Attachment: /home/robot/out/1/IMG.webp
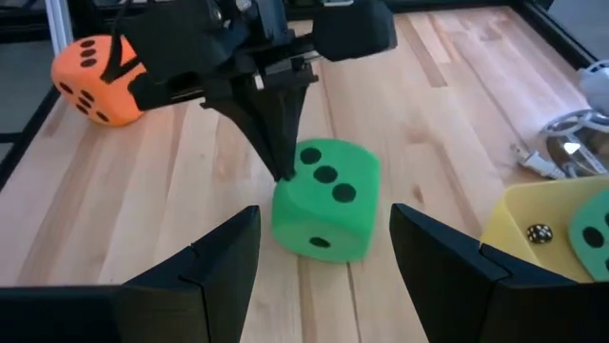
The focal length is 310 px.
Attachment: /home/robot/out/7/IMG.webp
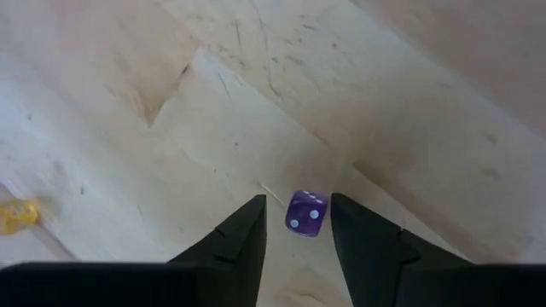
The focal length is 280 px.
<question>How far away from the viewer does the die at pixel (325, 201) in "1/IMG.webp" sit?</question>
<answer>22.3 centimetres</answer>
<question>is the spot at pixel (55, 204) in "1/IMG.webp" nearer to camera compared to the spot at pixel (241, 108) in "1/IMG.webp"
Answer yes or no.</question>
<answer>No</answer>
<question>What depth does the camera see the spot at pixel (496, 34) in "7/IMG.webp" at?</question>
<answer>8.3 centimetres</answer>
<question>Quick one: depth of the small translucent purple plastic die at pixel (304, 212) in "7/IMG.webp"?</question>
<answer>9.7 centimetres</answer>
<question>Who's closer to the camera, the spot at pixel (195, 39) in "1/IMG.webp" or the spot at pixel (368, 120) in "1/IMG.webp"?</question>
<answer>The spot at pixel (195, 39) in "1/IMG.webp"</answer>
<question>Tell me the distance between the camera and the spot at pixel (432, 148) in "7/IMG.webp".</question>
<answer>9.1 centimetres</answer>
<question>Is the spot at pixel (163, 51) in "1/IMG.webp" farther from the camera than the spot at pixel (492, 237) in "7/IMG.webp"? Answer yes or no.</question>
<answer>Yes</answer>
